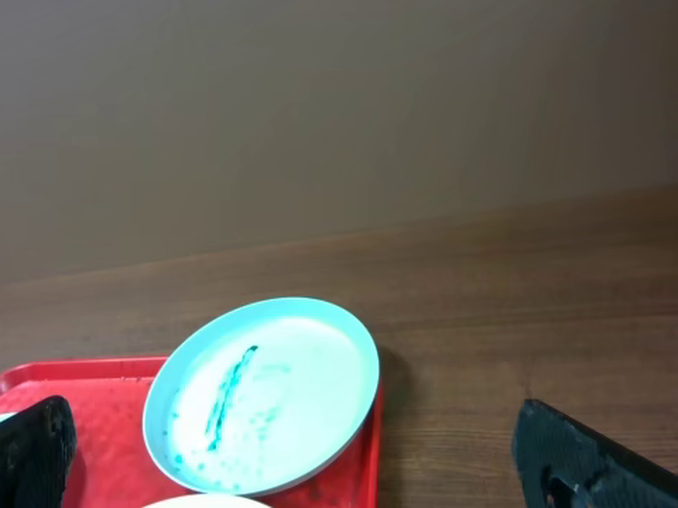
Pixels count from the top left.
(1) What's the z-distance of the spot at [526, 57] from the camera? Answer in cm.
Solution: 51.9 cm
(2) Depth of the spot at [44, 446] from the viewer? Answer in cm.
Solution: 7.9 cm
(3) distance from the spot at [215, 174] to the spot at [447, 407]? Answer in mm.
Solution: 426 mm
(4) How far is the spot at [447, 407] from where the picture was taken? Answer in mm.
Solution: 331 mm
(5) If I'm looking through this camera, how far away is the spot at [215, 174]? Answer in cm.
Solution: 60.7 cm
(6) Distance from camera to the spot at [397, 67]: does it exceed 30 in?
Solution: no
